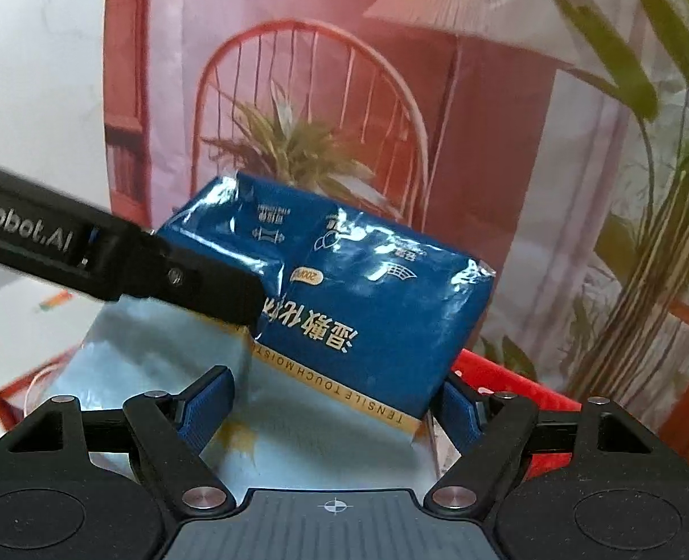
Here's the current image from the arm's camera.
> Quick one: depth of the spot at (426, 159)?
476 millimeters.
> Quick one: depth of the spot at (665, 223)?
347 millimeters.
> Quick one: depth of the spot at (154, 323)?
161 millimeters.
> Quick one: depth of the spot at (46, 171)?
914 millimeters.
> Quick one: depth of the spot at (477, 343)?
543 millimeters.
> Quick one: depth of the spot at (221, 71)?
575 millimeters.
